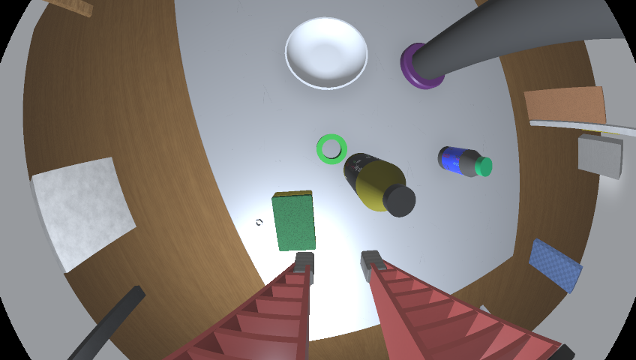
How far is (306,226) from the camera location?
1.141 ft

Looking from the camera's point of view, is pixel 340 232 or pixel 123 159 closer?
pixel 340 232

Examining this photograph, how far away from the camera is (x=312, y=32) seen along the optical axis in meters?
0.297

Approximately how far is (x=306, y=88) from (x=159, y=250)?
4.943 ft

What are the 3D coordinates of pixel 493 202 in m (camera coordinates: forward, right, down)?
(0.386, 0.425, 0.056)

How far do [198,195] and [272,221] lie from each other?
2.944ft

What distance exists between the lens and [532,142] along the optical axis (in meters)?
1.023

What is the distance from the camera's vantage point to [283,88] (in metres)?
0.330

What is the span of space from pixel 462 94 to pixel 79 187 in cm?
175.6

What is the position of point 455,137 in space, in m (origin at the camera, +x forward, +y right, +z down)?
(0.353, 0.274, -0.084)

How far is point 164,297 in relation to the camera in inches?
48.58

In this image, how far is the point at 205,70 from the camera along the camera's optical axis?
317 mm

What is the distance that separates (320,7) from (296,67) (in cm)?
14.0

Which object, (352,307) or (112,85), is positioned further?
(112,85)

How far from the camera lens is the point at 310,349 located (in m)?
1.350

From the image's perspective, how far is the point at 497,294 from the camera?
1.334m

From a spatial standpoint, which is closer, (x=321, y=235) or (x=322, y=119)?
(x=322, y=119)
